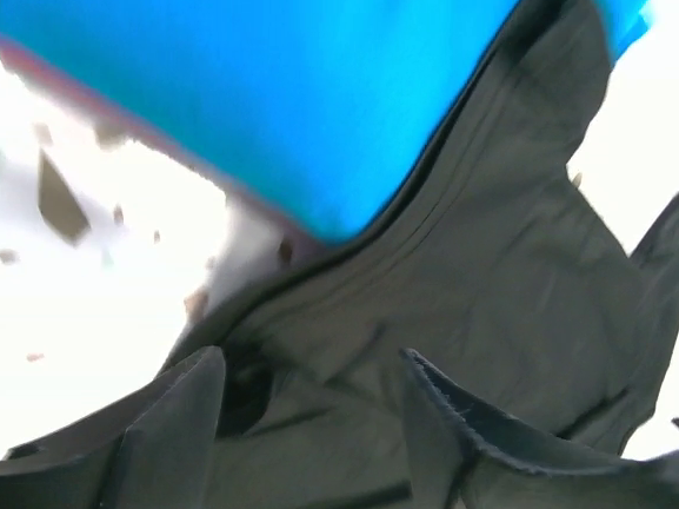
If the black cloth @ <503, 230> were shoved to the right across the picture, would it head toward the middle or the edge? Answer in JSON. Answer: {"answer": "the edge"}
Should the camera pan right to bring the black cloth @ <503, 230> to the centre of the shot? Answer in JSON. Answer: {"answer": "yes"}
